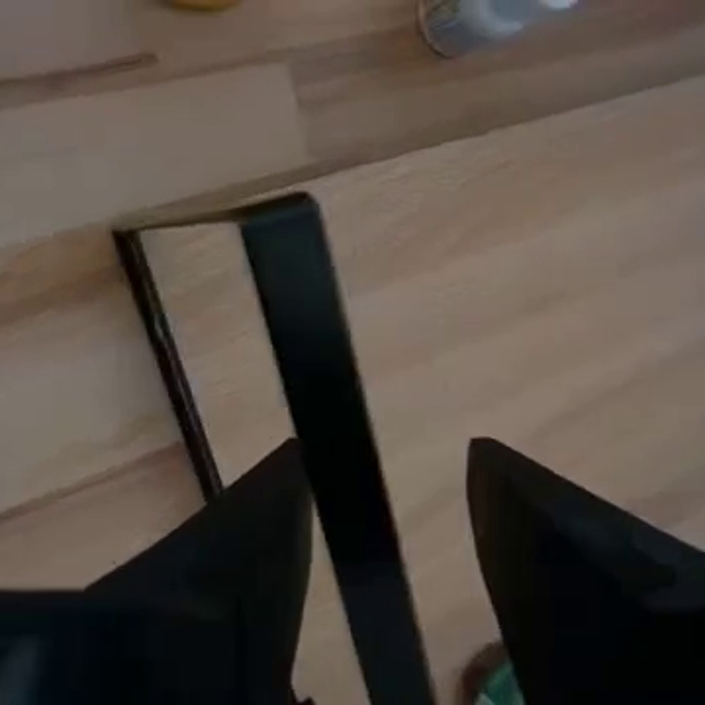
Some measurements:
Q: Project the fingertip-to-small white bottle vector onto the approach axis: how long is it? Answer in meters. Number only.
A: 0.199
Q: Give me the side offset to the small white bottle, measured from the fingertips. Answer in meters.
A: right by 0.038
